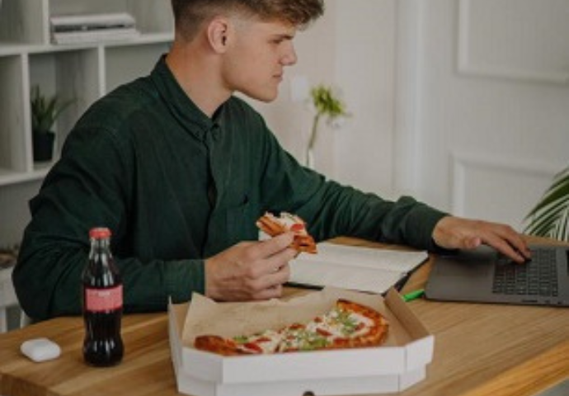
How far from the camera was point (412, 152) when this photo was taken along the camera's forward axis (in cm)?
477

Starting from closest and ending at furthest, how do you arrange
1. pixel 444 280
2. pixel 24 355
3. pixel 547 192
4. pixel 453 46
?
pixel 24 355 → pixel 444 280 → pixel 547 192 → pixel 453 46

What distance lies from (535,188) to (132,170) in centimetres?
230

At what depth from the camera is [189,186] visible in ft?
8.50

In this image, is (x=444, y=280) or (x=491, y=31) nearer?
(x=444, y=280)

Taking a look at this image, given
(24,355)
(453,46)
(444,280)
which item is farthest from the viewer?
(453,46)

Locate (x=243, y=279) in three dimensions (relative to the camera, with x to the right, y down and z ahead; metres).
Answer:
(-0.07, 0.14, 2.22)

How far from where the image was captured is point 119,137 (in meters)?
2.48

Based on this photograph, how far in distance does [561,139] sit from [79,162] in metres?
2.37

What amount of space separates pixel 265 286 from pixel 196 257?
42cm

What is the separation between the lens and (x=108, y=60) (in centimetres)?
464

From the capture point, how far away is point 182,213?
2580mm

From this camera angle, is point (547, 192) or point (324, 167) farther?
point (324, 167)

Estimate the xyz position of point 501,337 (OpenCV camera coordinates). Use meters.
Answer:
(0.36, 0.23, 2.17)

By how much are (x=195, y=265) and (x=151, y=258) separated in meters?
0.29

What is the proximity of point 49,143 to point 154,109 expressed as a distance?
173 centimetres

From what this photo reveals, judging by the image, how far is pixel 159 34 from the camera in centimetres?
447

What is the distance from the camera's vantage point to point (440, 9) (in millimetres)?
4629

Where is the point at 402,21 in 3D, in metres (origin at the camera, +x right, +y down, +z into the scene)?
(0.42, -0.63, 4.68)

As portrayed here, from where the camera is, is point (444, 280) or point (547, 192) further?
point (547, 192)

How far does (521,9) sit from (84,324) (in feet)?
8.75

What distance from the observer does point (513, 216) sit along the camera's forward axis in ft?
14.9

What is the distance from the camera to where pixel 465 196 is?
4684 millimetres
